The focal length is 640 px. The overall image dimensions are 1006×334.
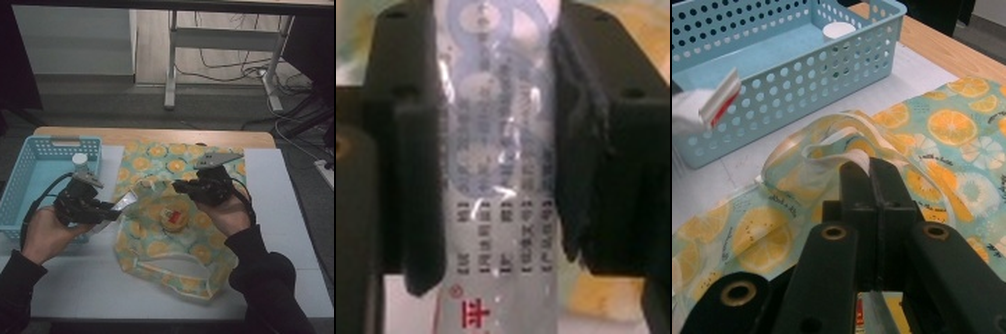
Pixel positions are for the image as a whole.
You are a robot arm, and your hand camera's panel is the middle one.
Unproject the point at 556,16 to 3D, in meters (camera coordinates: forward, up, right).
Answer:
(0.092, 0.022, 0.008)

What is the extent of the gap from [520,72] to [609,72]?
12mm

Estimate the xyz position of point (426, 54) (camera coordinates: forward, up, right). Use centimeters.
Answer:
(9.1, 1.6, -1.1)

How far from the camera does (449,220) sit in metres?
0.098

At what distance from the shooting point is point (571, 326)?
0.722 ft

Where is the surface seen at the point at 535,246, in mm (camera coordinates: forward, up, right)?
(101, -12, 5)

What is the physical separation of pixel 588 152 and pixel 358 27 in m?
0.108

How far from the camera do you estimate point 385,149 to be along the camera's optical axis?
84mm

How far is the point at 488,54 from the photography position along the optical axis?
0.089 meters

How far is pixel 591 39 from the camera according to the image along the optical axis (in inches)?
3.71

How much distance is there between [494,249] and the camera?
0.100 m

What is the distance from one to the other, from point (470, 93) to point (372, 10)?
0.092 m

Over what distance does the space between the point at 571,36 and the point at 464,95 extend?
1.8cm

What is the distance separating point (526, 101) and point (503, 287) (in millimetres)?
29

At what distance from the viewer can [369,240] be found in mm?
65

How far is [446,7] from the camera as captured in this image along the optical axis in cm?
8.8

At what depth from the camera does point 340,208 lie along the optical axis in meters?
0.068
